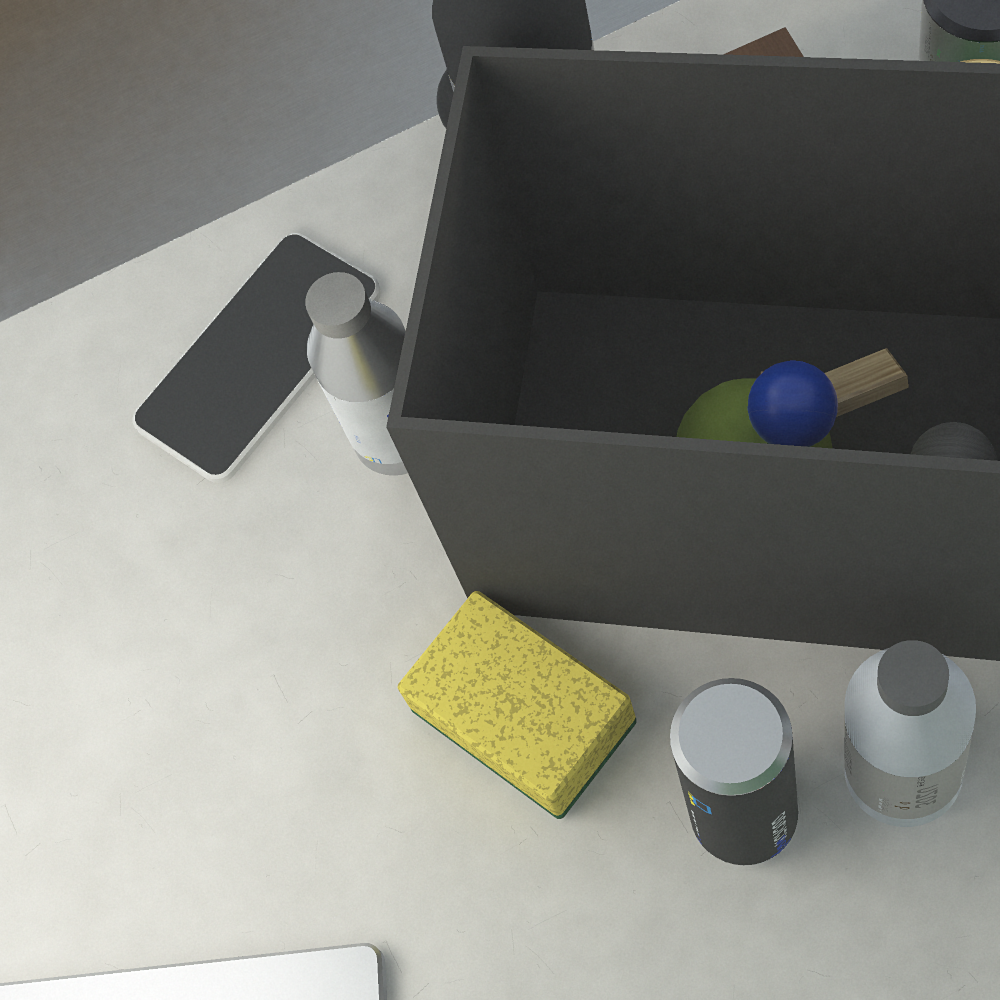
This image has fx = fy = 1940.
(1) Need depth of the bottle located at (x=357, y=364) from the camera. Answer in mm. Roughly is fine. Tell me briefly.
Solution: The bottle located at (x=357, y=364) sits 967 mm from the camera.
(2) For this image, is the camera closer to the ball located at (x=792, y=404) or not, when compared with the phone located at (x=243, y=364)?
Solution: Yes
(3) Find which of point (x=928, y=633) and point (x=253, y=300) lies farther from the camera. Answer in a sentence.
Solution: Of point (x=928, y=633) and point (x=253, y=300), the more remote from the camera is point (x=253, y=300).
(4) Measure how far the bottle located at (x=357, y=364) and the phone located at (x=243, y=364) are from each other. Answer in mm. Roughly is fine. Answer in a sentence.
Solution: In the real scene, the bottle located at (x=357, y=364) and the phone located at (x=243, y=364) are separated by 158 mm, point to point.
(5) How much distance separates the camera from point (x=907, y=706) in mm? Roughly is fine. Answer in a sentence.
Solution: Relative to the camera, point (x=907, y=706) sits at a depth of 822 mm.
